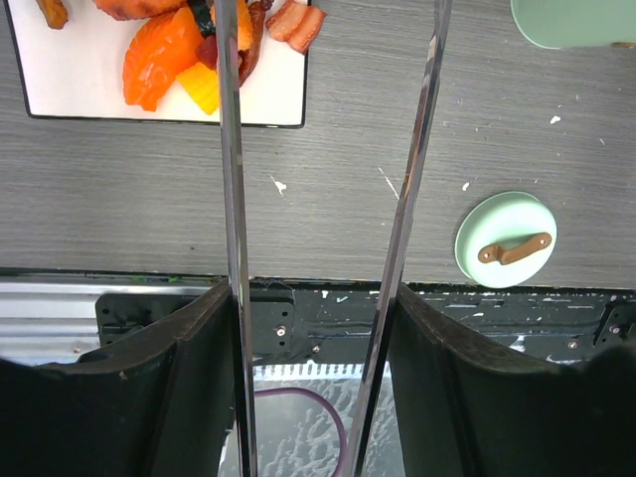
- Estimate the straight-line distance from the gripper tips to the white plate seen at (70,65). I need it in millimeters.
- Approximately 270 millimeters
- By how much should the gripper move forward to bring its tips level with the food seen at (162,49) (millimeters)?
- Approximately 198 millimeters
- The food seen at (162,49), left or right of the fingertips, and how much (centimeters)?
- Left by 11.0 centimeters
